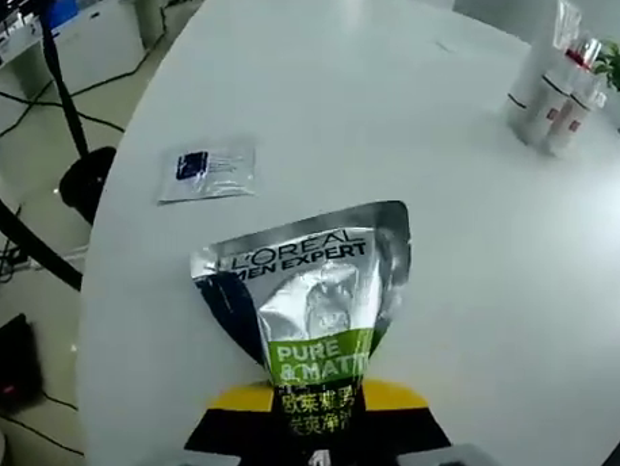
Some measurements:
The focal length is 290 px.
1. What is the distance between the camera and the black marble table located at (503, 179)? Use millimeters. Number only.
not found
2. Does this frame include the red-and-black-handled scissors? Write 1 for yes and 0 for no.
0
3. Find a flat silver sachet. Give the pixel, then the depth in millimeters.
(207, 170), 169 millimeters
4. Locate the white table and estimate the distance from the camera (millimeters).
(409, 111), 226 millimeters
